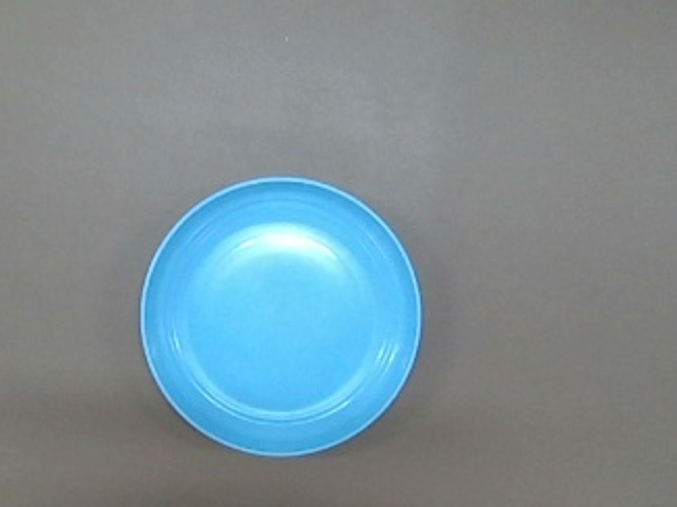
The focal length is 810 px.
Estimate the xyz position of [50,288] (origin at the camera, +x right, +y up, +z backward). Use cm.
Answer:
(-20.9, -2.5, -56.8)

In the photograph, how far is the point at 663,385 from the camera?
614 millimetres

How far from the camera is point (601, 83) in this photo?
60.4 centimetres

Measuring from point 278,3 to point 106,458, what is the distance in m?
0.35

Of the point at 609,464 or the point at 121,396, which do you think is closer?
the point at 121,396

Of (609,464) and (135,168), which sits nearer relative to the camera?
(135,168)

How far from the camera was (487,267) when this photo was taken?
0.60m

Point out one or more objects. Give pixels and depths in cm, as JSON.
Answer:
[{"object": "blue plate", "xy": [278, 317], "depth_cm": 57.6}]

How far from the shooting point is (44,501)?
1.868 feet

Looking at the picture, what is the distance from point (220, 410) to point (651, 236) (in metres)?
0.34

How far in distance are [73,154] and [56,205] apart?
0.04 meters

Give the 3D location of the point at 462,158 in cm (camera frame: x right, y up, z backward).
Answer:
(8.7, 6.6, -59.6)

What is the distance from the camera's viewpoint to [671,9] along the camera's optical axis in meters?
0.61

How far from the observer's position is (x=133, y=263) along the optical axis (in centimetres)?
57.4

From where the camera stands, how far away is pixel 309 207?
574 millimetres

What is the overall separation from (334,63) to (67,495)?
1.220 ft

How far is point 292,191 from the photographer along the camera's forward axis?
0.57 meters
